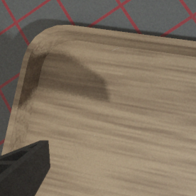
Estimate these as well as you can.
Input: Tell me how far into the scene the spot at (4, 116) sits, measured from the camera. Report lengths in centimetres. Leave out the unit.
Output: 26.9
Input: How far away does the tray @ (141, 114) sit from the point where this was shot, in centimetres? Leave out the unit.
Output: 23.1
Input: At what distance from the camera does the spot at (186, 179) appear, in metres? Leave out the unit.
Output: 0.213
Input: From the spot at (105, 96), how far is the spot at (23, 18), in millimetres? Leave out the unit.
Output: 114
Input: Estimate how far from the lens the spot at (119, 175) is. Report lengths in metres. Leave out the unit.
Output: 0.229
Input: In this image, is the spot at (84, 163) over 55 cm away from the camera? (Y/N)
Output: N
